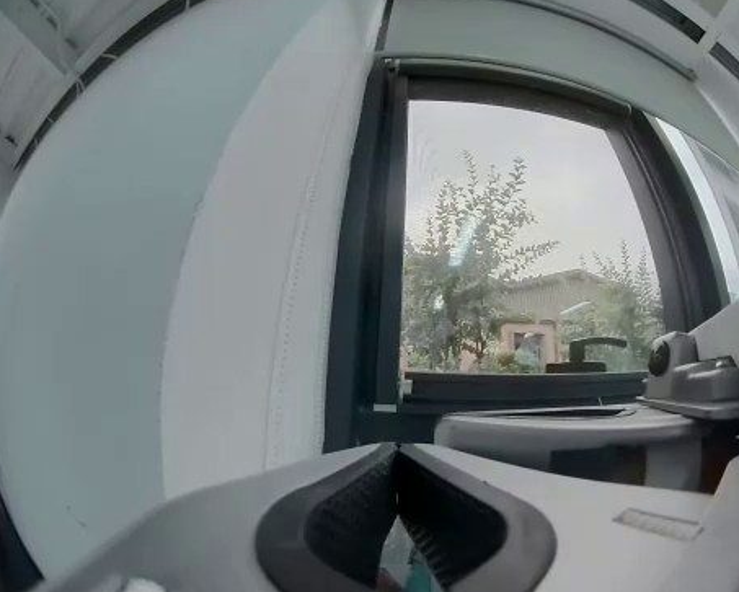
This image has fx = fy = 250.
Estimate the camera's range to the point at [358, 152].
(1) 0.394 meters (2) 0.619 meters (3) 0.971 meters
1
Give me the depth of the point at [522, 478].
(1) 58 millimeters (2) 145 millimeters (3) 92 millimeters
1
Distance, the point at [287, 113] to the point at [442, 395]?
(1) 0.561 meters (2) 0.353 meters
2
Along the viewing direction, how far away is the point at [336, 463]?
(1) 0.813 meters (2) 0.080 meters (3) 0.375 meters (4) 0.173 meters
2
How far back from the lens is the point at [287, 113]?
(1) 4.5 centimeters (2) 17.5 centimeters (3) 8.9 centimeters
2
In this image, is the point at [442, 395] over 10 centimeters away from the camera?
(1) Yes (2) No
1
